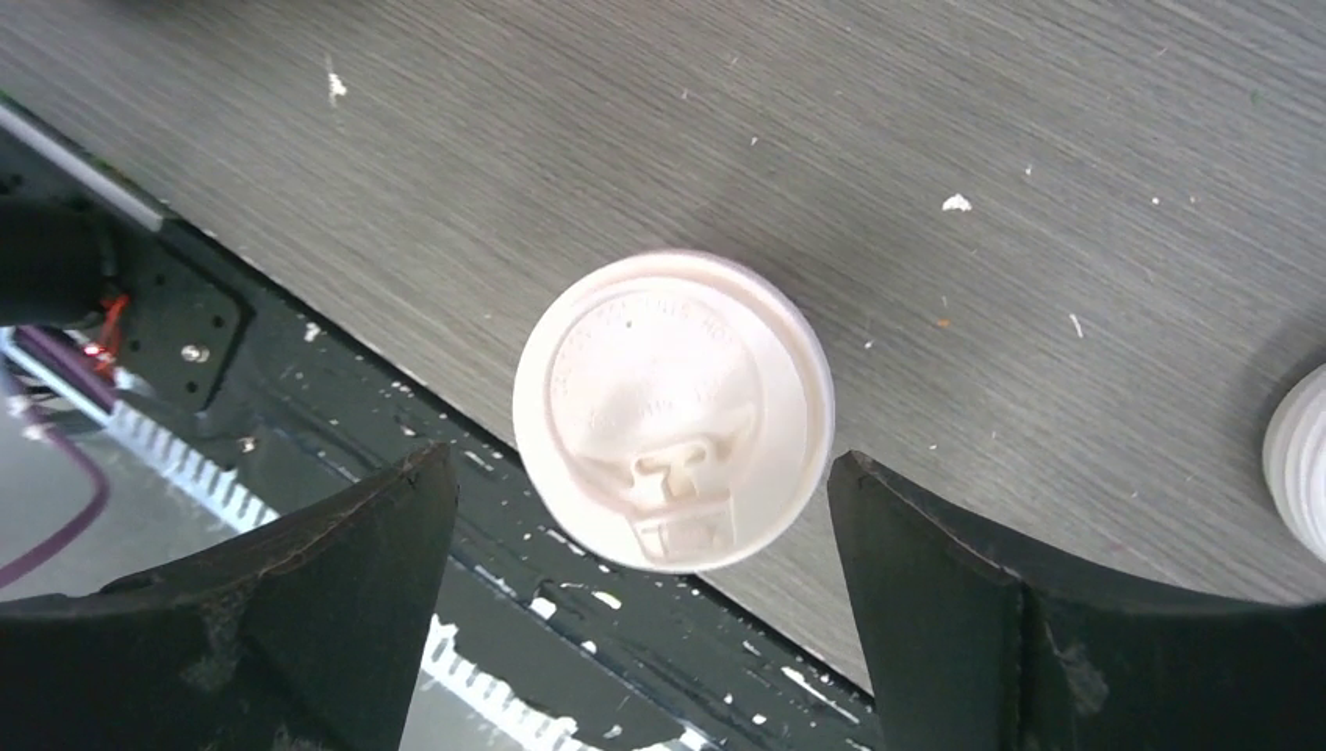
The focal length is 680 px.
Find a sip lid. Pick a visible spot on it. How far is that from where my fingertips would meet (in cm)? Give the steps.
Where the fingertips would meet: pixel (641, 466), depth ≈ 14.9 cm
Sip lid: pixel (674, 398), depth ≈ 17.6 cm
Forward = object depth − fingertip depth = 17.6 − 14.9 = 2.7 cm
Right of the fingertips ≈ 0.8 cm
Down from the fingertips ≈ -1.4 cm
Distance = √(forward² + right² + down²) = √(2.7² + 0.8² + (-1.4)²) = 3.1 cm
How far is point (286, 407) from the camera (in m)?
0.346
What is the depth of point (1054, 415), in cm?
26.4
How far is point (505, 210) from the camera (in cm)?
30.4
